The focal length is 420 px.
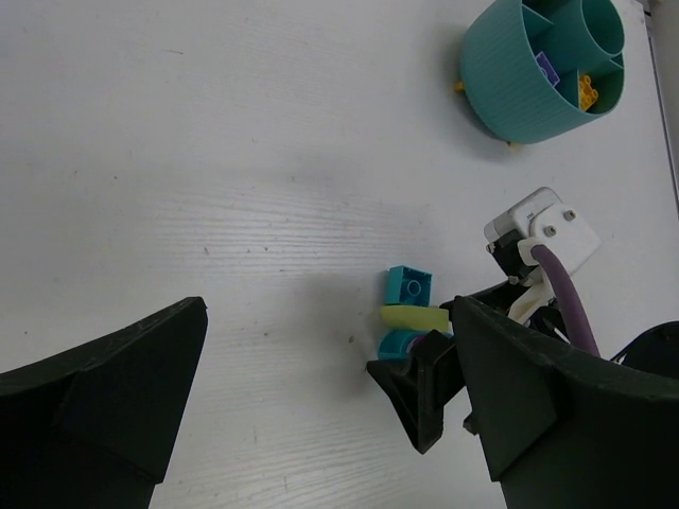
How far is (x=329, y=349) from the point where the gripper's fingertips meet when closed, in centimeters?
18.3

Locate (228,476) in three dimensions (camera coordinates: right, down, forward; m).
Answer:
(-0.077, 0.146, 0.278)

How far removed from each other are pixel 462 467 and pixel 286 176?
0.967 ft

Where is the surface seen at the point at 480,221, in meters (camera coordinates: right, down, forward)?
(0.139, -0.040, 0.419)

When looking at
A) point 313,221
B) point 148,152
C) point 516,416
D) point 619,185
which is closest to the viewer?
point 516,416

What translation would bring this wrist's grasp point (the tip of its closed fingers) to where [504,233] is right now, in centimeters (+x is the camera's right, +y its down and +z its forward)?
(9.0, -3.0, 6.5)

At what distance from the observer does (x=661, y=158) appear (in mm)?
614

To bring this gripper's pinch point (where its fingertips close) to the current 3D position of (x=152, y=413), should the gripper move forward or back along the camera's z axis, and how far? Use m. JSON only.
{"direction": "back", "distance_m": 0.040}

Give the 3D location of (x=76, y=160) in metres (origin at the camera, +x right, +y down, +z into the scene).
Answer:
(-0.169, -0.064, 0.262)

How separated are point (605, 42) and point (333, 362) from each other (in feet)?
1.246

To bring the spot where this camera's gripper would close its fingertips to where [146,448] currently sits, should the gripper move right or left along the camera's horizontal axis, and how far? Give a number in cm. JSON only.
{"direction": "left", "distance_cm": 4.5}

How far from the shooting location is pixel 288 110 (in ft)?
1.103

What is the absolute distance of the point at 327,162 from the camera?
34.6cm

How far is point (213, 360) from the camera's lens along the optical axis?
0.931 feet

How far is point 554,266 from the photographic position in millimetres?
194

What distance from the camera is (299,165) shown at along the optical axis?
33.4cm

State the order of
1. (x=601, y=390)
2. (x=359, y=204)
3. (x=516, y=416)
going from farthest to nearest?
(x=359, y=204), (x=516, y=416), (x=601, y=390)

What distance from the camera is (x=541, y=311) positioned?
0.245 m

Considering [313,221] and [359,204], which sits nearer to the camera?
[313,221]

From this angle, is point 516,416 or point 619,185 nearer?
point 516,416

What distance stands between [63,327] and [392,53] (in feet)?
1.164

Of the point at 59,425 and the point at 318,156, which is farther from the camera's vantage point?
the point at 318,156

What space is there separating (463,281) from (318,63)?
0.237 m

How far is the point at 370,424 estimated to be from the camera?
0.331m

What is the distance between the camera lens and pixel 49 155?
0.837ft

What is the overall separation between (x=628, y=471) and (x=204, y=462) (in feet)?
0.886

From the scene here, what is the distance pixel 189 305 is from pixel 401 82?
13.23 inches
